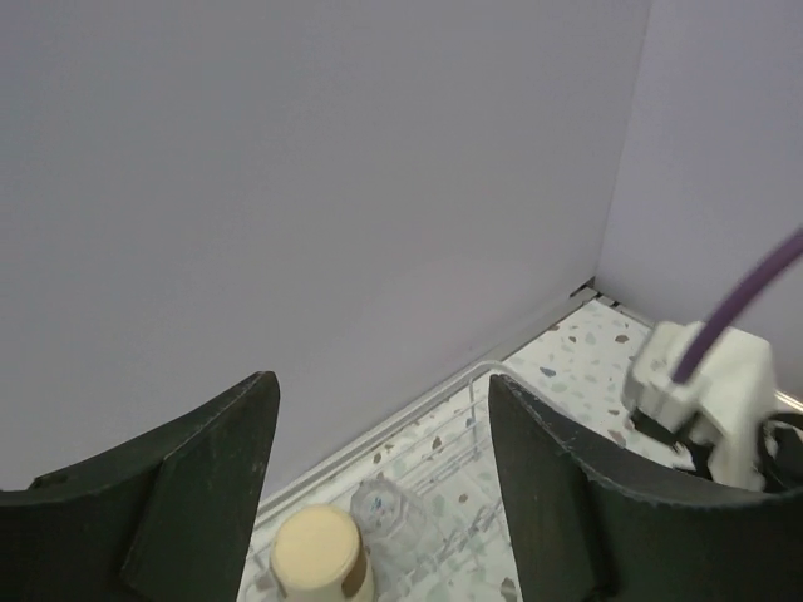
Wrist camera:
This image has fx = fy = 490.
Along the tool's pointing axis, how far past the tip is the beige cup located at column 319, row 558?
approx. 15 millimeters
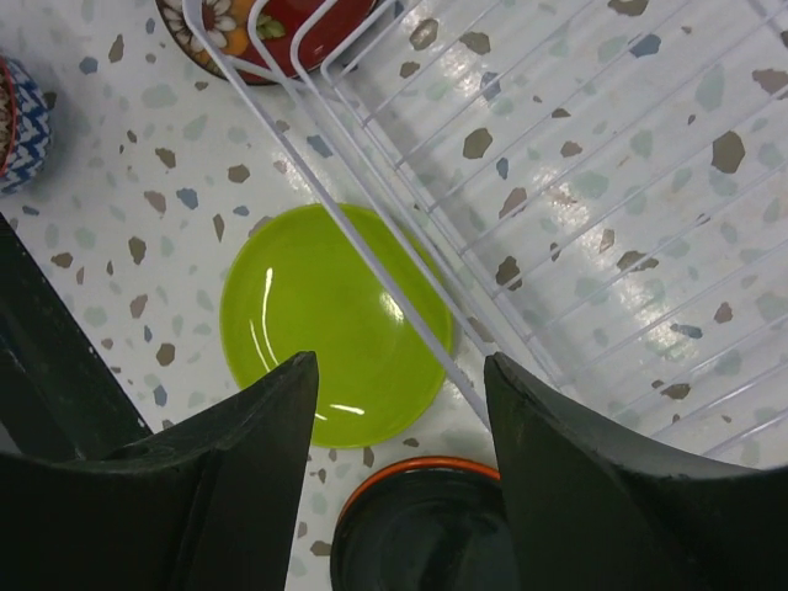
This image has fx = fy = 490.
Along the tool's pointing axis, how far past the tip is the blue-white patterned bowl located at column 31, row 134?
approx. 198 millimeters
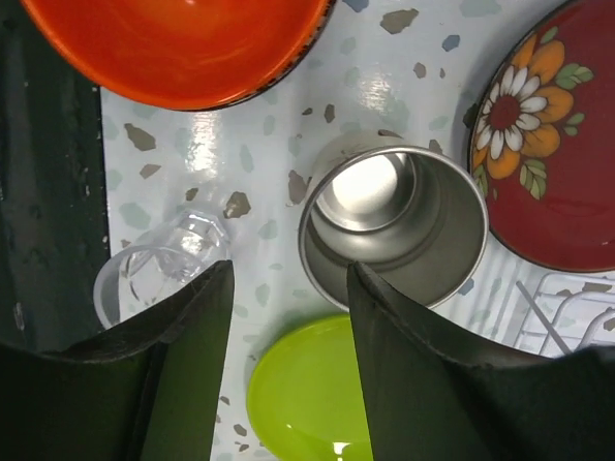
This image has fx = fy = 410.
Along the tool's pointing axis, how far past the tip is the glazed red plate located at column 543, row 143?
approx. 96 millimeters
